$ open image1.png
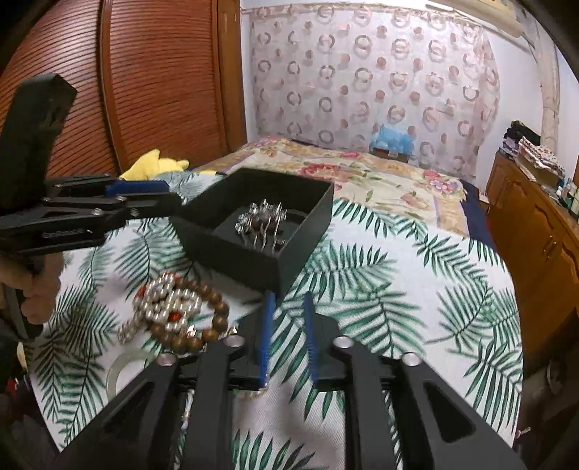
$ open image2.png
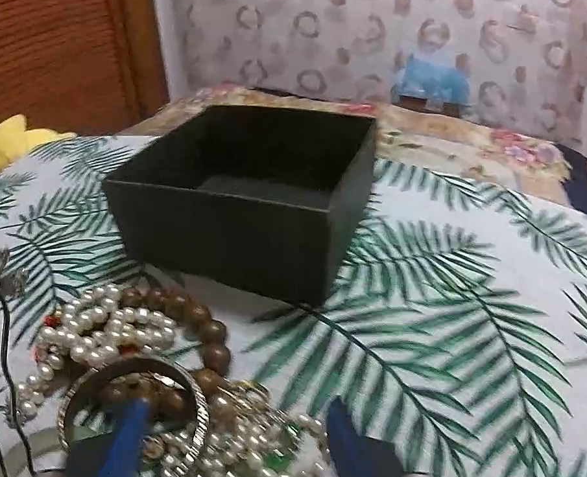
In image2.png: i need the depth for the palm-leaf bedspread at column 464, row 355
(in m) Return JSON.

{"result_m": 0.172}

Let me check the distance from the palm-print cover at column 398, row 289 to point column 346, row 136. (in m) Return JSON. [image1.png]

{"result_m": 1.984}

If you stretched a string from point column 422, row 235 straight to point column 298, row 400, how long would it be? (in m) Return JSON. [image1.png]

{"result_m": 0.239}

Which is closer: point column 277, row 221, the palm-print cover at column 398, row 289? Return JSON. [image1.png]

{"result": "palm-print cover at column 398, row 289"}

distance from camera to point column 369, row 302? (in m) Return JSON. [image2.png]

{"result_m": 0.202}

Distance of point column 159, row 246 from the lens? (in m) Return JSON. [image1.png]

{"result_m": 0.255}

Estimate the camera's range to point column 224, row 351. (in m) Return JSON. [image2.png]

{"result_m": 0.165}

